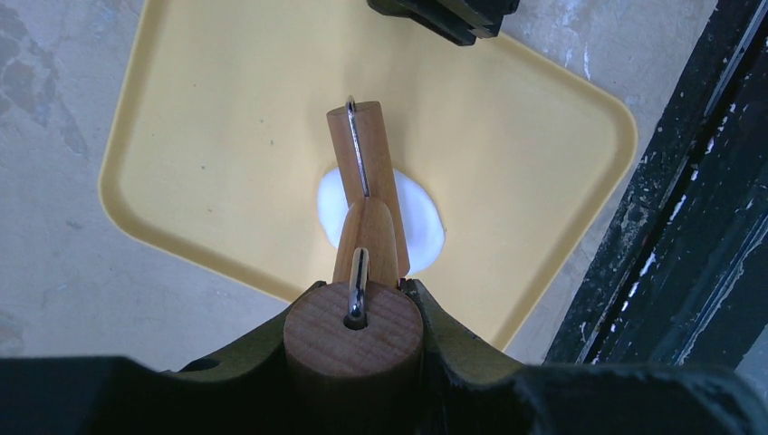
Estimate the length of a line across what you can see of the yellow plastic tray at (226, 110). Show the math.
Actual span ~ 32.8 cm
Edge pixels: (119, 103), (598, 213)
Span in the image = sqrt((598 - 119)**2 + (213 - 103)**2) = 491 px
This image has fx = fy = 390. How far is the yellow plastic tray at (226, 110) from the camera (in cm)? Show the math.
Depth = focal length * actual span / span in the image = 390 * 32.8 / 491 = 26.1 cm
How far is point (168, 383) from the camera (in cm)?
4.2
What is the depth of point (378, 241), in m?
0.154
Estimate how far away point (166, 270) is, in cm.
28.5
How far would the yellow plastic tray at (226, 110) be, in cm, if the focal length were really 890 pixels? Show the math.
Depth = focal length * actual span / span in the image = 890 * 32.8 / 491 = 59.5 cm
